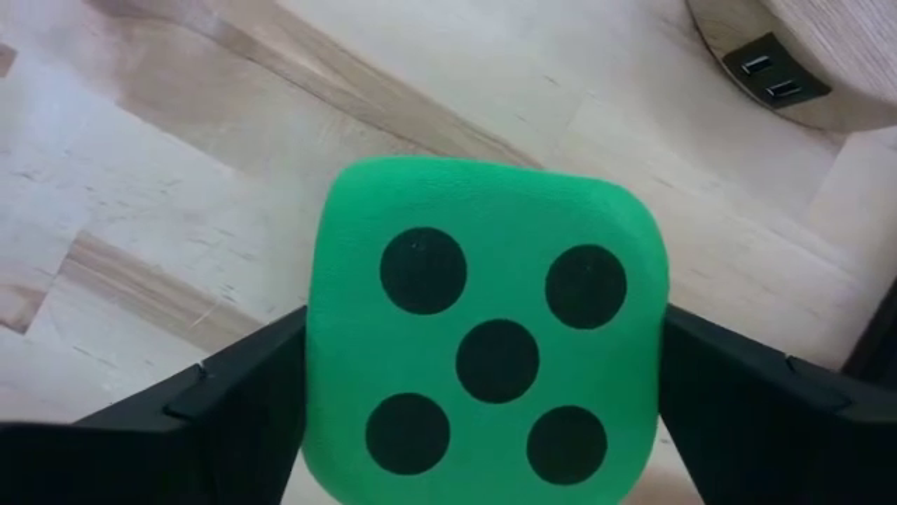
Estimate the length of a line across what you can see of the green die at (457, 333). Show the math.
Actual span ≈ 7.1 cm
Edges: (309, 328), (659, 341)
Apparent span = sqrt((659 - 309)^2 + (341 - 328)^2) = 350 px
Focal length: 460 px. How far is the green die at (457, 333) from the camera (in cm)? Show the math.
Distance = focal length * actual span / apparent span = 460 * 7.1 / 350 = 9.3 cm
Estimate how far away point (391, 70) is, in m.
0.162
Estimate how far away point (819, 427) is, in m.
0.060
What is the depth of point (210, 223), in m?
0.163
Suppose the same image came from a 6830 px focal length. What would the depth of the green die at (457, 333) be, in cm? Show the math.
Distance = focal length * actual span / apparent span = 6830 * 7.1 / 350 = 138.6 cm
